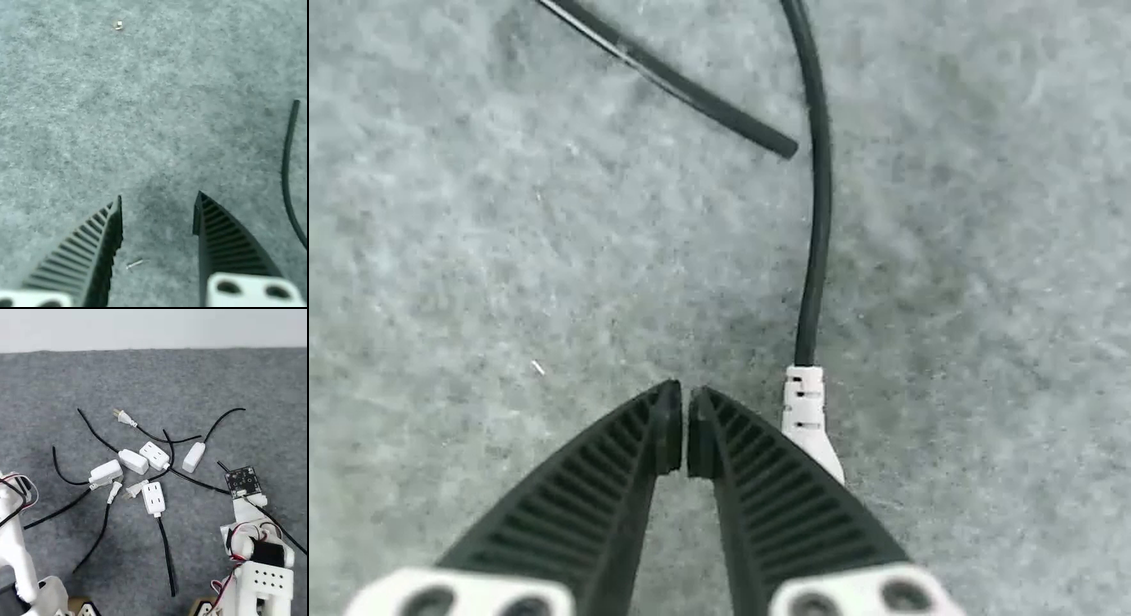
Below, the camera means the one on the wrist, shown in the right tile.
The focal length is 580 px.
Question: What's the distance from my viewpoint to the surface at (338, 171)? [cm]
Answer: 13.4 centimetres

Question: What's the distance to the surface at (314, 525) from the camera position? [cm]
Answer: 13.5 centimetres

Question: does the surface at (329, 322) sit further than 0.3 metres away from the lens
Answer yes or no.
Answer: no

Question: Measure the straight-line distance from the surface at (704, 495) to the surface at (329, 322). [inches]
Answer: 3.9 inches

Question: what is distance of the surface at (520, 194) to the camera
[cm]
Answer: 14.2 centimetres

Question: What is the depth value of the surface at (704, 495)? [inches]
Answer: 5.9 inches

